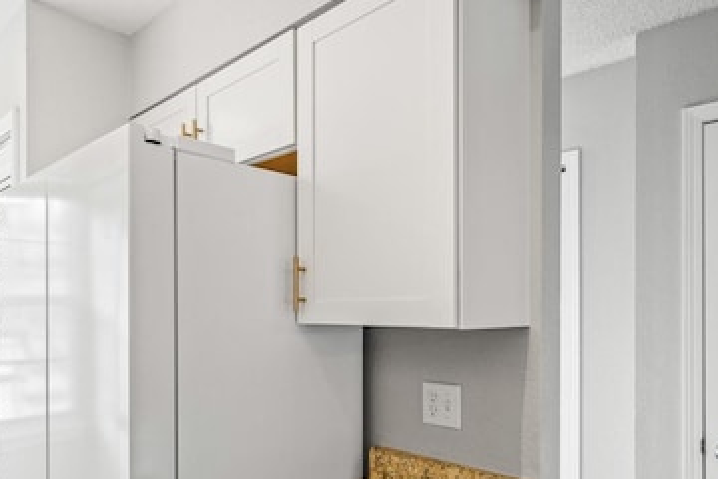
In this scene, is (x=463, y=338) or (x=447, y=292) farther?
(x=463, y=338)

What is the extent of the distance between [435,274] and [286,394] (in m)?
0.49

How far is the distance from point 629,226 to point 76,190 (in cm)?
225

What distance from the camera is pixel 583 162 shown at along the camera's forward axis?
2.84 meters

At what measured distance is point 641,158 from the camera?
2445mm

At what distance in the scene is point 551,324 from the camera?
1.48 m

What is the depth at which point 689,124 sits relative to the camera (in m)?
2.33

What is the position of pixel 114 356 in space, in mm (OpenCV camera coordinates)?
(-510, 243, 1146)

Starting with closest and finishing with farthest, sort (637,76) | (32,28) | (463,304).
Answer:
(463,304) < (32,28) < (637,76)

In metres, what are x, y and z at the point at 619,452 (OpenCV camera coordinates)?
(1.12, 0.93, 2.59)

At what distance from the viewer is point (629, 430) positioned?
8.46 feet

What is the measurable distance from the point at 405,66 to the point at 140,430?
96cm

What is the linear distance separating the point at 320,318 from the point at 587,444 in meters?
1.84

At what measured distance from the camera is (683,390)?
226cm

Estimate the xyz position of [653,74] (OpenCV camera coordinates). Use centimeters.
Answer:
(111, -61, 245)

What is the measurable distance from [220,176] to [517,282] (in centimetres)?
74

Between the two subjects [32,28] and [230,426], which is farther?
[32,28]

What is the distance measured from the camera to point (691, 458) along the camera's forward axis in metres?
2.22

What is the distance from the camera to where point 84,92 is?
2.19 metres

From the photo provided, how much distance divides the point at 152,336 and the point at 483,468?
35.0 inches

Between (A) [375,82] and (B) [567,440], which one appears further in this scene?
(B) [567,440]

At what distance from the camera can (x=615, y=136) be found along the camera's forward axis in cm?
275

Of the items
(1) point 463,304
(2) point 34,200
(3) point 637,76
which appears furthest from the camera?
(3) point 637,76
